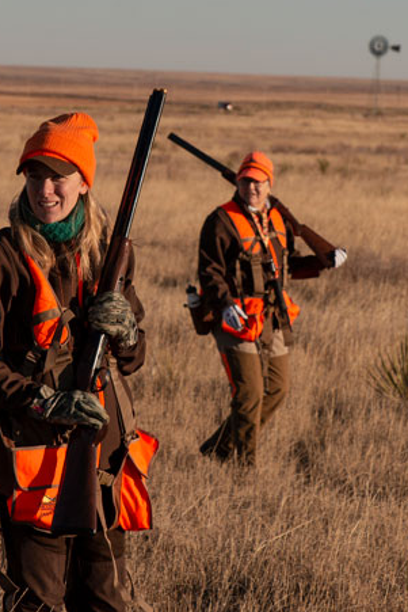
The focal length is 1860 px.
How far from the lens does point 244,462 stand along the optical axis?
11.0m

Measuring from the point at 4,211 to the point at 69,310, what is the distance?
1099 inches

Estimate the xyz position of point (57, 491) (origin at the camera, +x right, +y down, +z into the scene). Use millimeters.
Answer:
(-411, 522, 5250)

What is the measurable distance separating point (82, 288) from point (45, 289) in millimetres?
365

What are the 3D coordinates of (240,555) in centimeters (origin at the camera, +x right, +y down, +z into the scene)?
(17, 113, 852)

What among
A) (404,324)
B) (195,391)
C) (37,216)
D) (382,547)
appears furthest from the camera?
(404,324)

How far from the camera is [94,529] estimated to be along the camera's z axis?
4.98m

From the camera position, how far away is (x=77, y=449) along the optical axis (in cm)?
510

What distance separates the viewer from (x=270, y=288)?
11.0 meters

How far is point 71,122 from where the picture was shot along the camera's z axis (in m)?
5.62

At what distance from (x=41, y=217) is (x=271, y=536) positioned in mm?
3698

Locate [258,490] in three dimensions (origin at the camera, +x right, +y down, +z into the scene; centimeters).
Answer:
(30, 101, 1030)

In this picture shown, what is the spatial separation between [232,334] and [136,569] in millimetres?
2808

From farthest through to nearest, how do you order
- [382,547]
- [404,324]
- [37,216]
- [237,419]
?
[404,324] > [237,419] > [382,547] > [37,216]

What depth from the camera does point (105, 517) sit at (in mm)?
5508

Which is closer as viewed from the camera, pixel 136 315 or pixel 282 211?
pixel 136 315

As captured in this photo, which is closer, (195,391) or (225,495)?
(225,495)

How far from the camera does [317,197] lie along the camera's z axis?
125 feet

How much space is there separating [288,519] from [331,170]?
145ft

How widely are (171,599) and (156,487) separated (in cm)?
226

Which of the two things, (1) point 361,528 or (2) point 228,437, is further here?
(2) point 228,437

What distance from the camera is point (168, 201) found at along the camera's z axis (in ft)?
120

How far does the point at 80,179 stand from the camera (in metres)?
5.60
